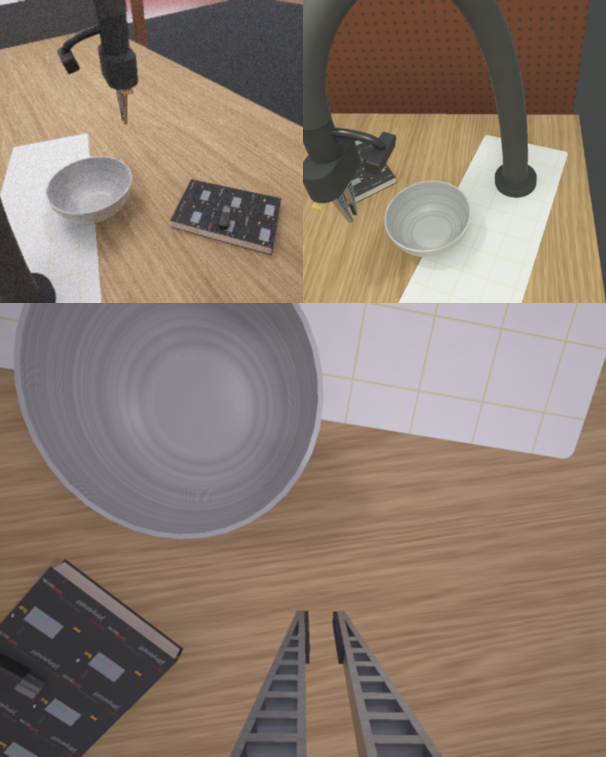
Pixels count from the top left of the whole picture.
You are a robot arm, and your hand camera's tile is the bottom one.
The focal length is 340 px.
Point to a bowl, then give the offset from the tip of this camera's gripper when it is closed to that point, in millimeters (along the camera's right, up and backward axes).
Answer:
(172, 407), offset (-102, 128, -89)

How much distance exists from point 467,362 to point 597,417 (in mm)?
115

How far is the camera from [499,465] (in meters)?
0.272

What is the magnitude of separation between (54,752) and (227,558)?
227 mm

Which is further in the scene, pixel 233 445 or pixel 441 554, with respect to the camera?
pixel 441 554

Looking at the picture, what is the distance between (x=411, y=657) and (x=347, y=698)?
71 mm

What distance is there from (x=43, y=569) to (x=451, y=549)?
33.3 cm

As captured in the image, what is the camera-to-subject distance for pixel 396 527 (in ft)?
0.918

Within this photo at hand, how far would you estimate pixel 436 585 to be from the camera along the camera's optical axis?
0.295 meters

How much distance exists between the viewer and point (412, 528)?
0.921 feet

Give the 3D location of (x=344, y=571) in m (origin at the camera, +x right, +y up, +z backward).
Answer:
(0.035, -0.035, -0.287)

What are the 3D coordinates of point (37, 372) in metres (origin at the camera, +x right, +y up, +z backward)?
(-0.148, 0.088, -0.189)

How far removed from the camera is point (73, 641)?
0.269 m

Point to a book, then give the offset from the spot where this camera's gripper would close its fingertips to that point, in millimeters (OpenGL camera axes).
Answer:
(75, 665), offset (-190, -69, -119)

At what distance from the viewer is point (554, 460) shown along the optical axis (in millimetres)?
273

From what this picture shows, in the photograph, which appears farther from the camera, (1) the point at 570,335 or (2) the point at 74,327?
(1) the point at 570,335

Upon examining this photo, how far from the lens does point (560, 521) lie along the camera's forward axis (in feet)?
0.941

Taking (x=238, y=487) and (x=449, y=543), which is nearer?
(x=238, y=487)

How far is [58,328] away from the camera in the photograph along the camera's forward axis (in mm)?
192

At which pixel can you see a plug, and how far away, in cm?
(18,678), 26.1 cm
